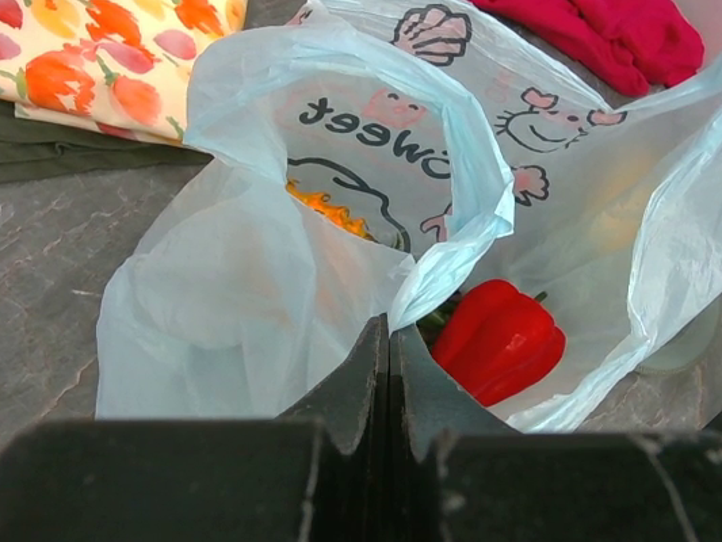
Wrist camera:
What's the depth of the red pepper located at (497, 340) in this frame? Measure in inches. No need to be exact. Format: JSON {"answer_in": 14}
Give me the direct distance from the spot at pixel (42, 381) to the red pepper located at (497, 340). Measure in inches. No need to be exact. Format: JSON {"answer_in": 11}
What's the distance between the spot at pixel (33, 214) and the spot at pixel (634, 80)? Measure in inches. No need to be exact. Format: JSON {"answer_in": 24}
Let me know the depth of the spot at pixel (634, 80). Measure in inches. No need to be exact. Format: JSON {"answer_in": 23}
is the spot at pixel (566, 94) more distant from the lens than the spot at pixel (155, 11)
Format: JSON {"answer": false}
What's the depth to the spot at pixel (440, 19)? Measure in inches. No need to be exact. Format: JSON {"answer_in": 10}
